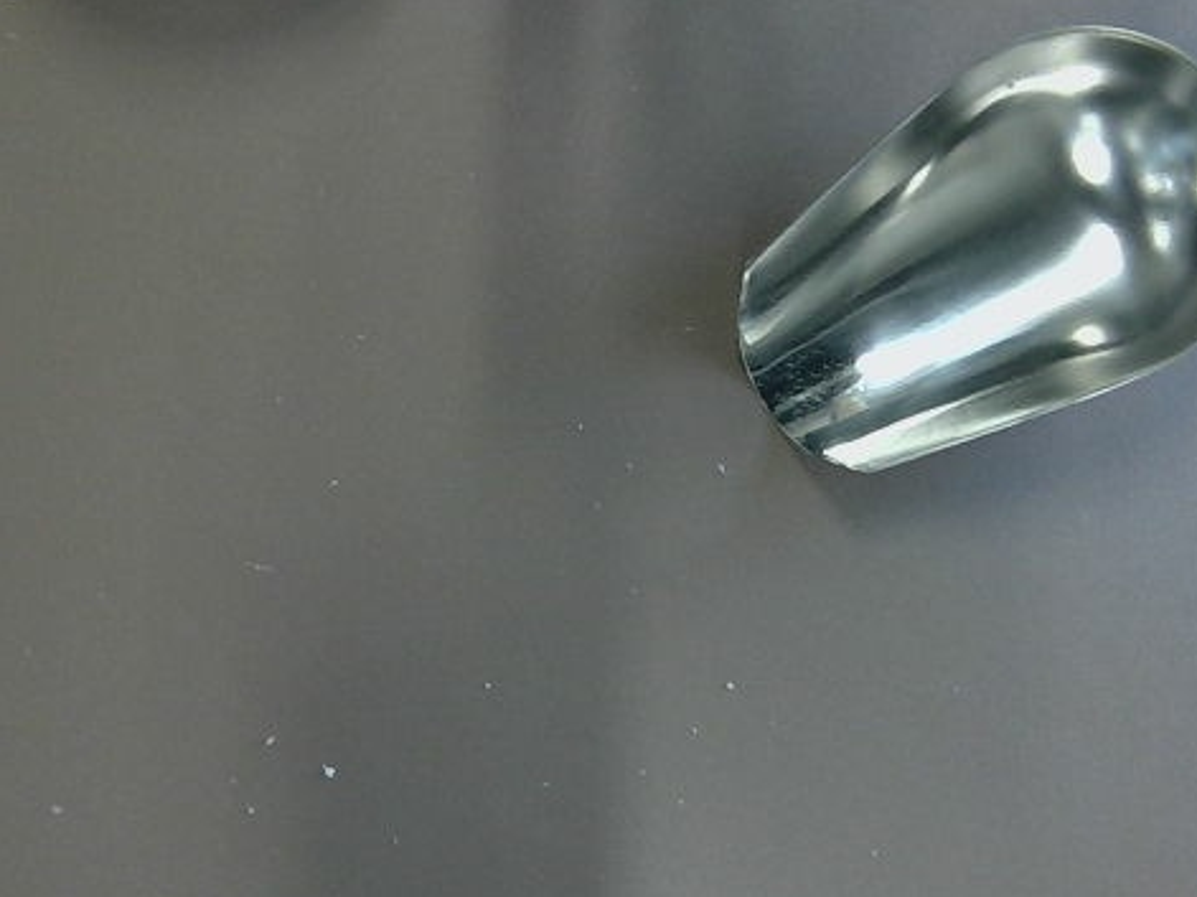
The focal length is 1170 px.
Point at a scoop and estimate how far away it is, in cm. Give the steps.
Position in the image: (1015, 247)
Endpoints: (1077, 28), (1195, 342)
Size in pixels = sqrt((1195 - 1077)^2 + (342 - 28)^2) = 335 px
Actual size ≈ 9.4 cm
Depth = focal length * actual size / size in pixels = 1170 * 9.4 / 335 = 32.8 cm
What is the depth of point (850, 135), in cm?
36.2
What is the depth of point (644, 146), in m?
0.362
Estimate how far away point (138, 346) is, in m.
0.356
